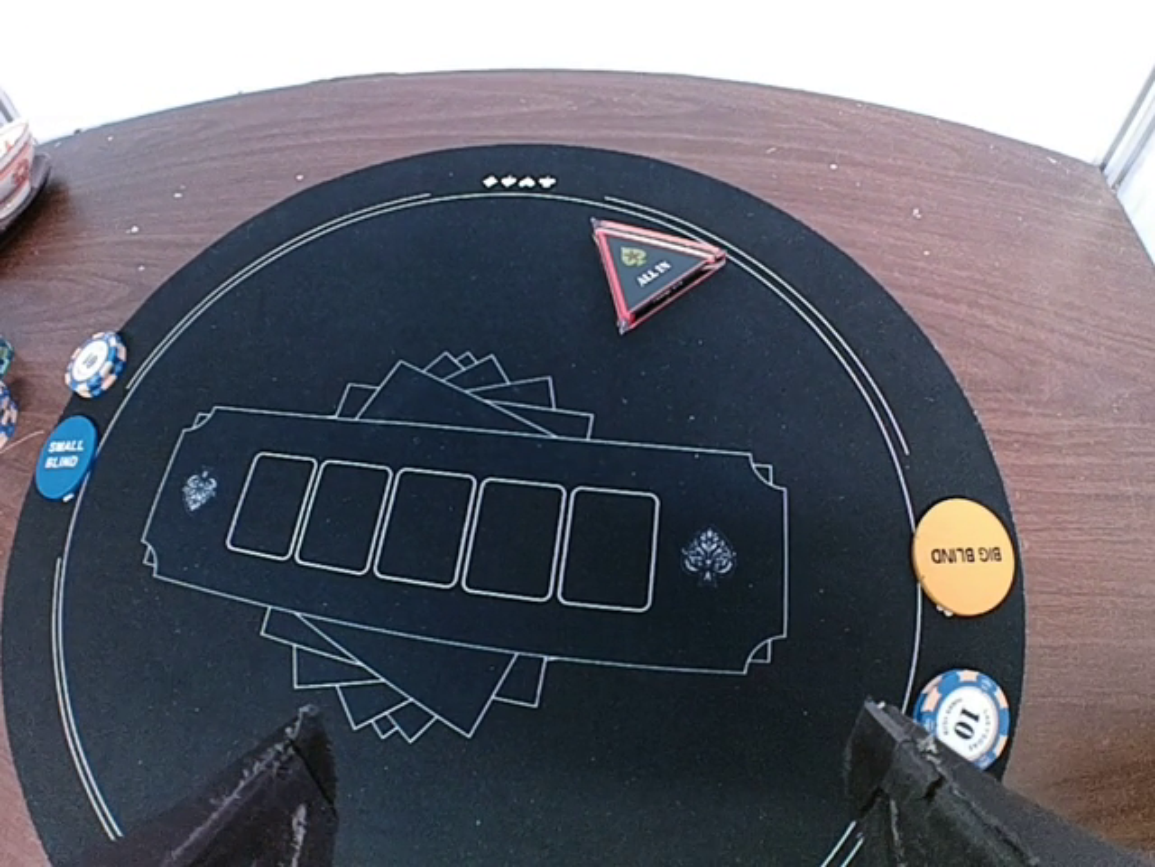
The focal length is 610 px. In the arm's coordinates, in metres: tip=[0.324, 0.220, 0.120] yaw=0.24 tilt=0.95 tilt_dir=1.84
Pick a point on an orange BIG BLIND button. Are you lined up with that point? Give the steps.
Orange BIG BLIND button: pixel (960, 551)
Spot straight below the gripper: (609, 758)
Gap right in the image ≈ 0.142 m
Gap up in the image ≈ 0.064 m
Image right, in the arm's axes = (cos(yaw), sin(yaw)) = (cos(0.24), sin(0.24)) = (0.971, 0.238)
Image up, in the arm's axes = (-sin(yaw), cos(yaw)) = (-0.238, 0.971)
Move = gap right * image right + gap up * image up = 0.142 * (0.971, 0.238) + 0.064 * (-0.238, 0.971) = (0.123, 0.096) m
New position = tip + move = (0.324, 0.220) + (0.123, 0.096) = (0.447, 0.316) m
Distance to move = sqrt(0.123^2 + 0.096^2) = 0.156 m
Lined up (within 0.02 m)? 0.156 >= 0.02, so no
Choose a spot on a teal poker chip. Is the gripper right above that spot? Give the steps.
Teal poker chip: pixel (964, 708)
Spot straight below the gripper: (609, 758)
Gap right in the image ≈ 0.130 m
Gap up in the image ≈ 0.003 m
Image right, in the arm's axes = (cos(yaw), sin(yaw)) = (cos(0.24), sin(0.24)) = (0.971, 0.238)
Image up, in the arm's axes = (-sin(yaw), cos(yaw)) = (-0.238, 0.971)
Move = gap right * image right + gap up * image up = 0.130 * (0.971, 0.238) + 0.003 * (-0.238, 0.971) = (0.126, 0.034) m
New position = tip + move = (0.324, 0.220) + (0.126, 0.034) = (0.450, 0.254) m
Distance to move = sqrt(0.126^2 + 0.034^2) = 0.131 m
Lined up (within 0.02 m)? 0.131 >= 0.02, so no
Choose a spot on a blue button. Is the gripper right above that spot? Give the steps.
Blue button: pixel (69, 450)
Spot straight below the gripper: (609, 758)
Gap right in the image ≈ -0.281 m
Gap up in the image ≈ 0.117 m
Image right, in the arm's axes = (cos(yaw), sin(yaw)) = (cos(0.24), sin(0.24)) = (0.971, 0.238)
Image up, in the arm's axes = (-sin(yaw), cos(yaw)) = (-0.238, 0.971)
Move = gap right * image right + gap up * image up = -0.281 * (0.971, 0.238) + 0.117 * (-0.238, 0.971) = (-0.301, 0.047) m
New position = tip + move = (0.324, 0.220) + (-0.301, 0.047) = (0.023, 0.267) m
Distance to move = sqrt((-0.301)^2 + 0.047^2) = 0.305 m
Lined up (within 0.02 m)? 0.305 >= 0.02, so no
